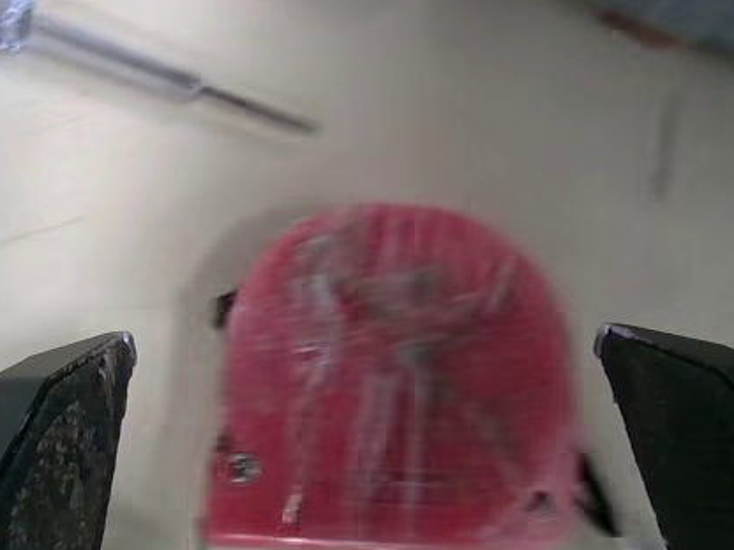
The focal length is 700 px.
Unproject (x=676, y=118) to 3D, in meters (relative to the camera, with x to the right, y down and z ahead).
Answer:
(0.066, -0.033, 0.154)

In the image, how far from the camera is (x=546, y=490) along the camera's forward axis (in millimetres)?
106

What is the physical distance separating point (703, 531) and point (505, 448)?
3.1 cm

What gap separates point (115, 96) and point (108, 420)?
7.3cm

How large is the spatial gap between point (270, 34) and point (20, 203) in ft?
0.204

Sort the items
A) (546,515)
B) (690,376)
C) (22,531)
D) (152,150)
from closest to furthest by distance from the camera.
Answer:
(22,531) < (690,376) < (546,515) < (152,150)

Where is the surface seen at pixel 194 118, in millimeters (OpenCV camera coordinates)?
(-35, -31, 138)

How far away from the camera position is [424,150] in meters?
0.143

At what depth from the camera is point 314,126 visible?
14.1cm

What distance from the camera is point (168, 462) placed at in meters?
0.116

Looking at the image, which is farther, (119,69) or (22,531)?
(119,69)

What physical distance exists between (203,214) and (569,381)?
72 millimetres

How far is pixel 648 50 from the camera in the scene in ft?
0.519

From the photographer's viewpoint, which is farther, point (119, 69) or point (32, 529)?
point (119, 69)

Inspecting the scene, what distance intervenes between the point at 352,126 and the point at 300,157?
13mm

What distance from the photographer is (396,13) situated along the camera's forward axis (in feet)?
0.500

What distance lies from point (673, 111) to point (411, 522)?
4.22 inches

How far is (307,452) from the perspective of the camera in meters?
0.103

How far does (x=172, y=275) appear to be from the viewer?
12.7 centimetres

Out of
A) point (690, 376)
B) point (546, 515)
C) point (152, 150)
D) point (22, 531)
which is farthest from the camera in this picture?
point (152, 150)

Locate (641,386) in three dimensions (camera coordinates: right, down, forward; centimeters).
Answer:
(3.6, 1.5, 9.4)

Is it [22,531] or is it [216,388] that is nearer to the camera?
[22,531]

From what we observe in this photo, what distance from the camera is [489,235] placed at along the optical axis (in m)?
0.120
